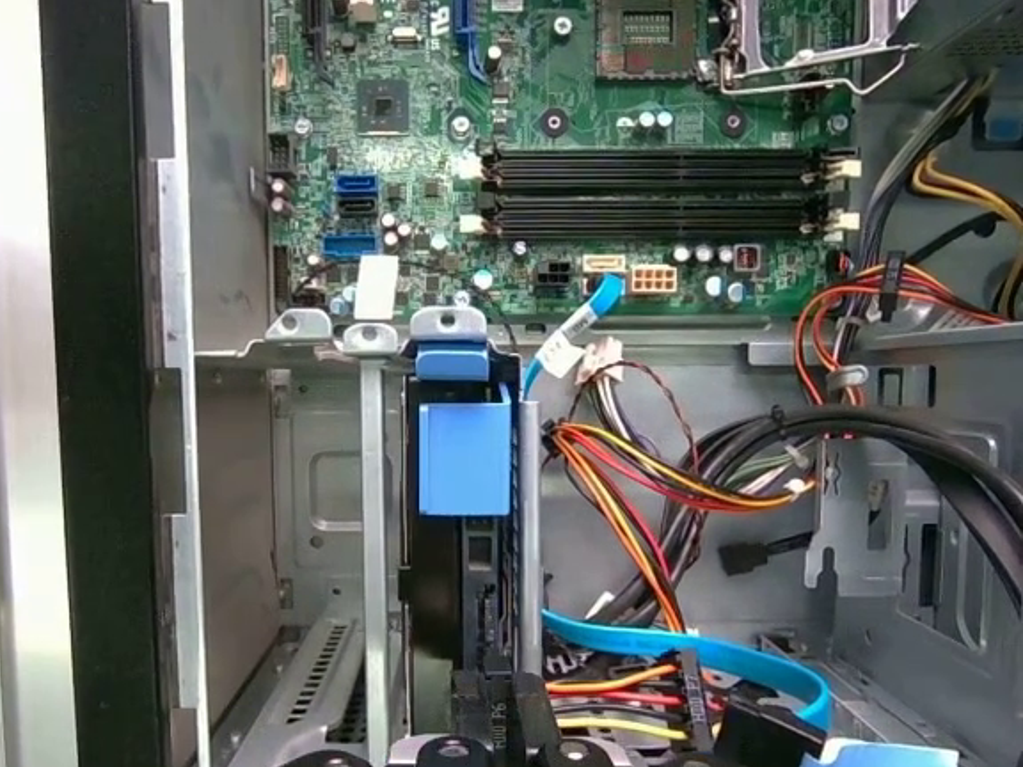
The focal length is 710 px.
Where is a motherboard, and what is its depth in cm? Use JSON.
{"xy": [531, 148], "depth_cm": 29.2}
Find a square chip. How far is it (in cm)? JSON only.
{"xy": [380, 96], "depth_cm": 29.0}
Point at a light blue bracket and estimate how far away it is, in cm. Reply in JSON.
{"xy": [464, 437], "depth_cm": 16.2}
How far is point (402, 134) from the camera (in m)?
0.291
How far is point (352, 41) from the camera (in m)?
0.285
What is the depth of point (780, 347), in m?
0.301
